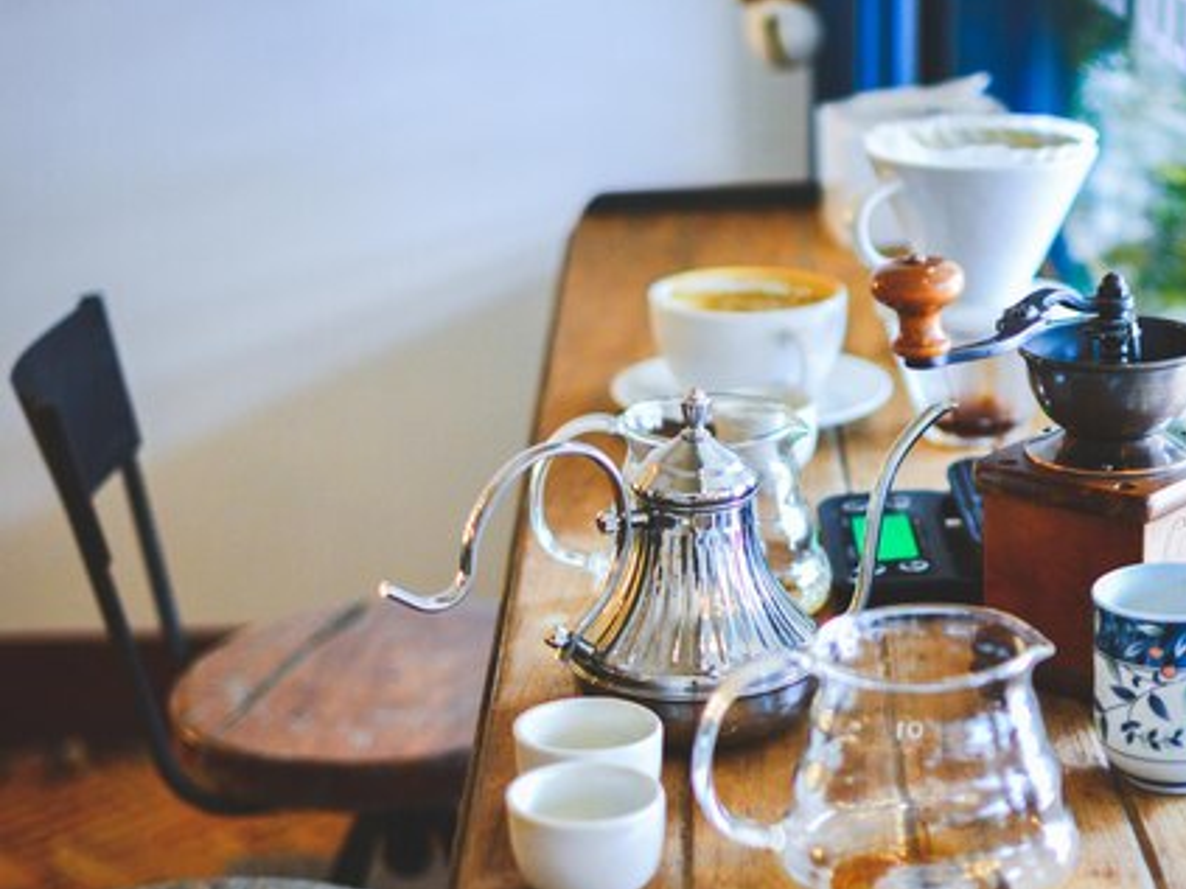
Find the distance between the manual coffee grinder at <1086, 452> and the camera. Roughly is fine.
~1.41m
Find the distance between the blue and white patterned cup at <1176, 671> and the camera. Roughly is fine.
~1.32m
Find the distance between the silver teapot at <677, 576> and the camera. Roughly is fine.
~1.40m
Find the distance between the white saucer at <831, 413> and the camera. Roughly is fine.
~1.82m
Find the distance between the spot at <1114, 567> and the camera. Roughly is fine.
~1.40m
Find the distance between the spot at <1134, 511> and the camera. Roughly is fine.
~1.38m
